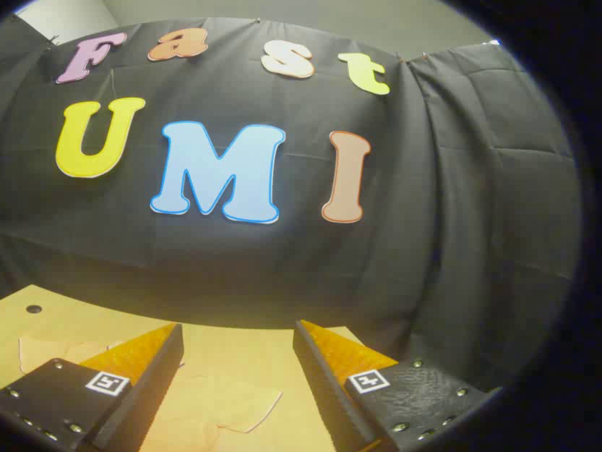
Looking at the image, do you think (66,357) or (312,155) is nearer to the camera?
(66,357)

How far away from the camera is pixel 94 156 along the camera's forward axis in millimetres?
432

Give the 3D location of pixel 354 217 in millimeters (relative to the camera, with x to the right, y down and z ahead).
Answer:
(169, -30, 710)

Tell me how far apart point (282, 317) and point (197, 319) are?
253 millimetres

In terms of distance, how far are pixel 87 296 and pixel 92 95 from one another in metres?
0.77

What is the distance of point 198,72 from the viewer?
536mm

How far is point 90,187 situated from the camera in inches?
17.31

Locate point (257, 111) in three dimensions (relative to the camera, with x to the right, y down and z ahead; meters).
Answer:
(-0.107, -0.386, 0.601)

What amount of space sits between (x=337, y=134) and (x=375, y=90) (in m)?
0.35

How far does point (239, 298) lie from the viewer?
606 mm

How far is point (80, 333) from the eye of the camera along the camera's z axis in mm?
294

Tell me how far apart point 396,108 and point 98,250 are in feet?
3.88

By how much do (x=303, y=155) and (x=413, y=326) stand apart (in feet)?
2.52

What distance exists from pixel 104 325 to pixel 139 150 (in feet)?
1.82

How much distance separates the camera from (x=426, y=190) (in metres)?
0.81

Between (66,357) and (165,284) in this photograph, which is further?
(165,284)

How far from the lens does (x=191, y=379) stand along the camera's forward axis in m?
0.33

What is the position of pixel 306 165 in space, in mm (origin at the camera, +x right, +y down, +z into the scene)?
(21, -194, 651)

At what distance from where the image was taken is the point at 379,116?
0.74 metres

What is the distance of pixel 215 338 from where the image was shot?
19.95 inches
